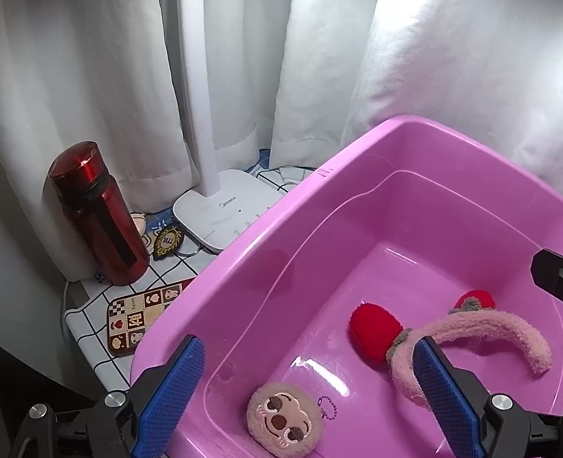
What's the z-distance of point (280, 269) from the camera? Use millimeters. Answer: Roughly 203 mm
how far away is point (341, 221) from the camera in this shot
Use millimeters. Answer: Roughly 262 mm
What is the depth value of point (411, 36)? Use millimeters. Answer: Roughly 205 mm
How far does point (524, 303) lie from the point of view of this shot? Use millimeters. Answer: Roughly 250 mm
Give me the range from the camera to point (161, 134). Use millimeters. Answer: Roughly 356 mm
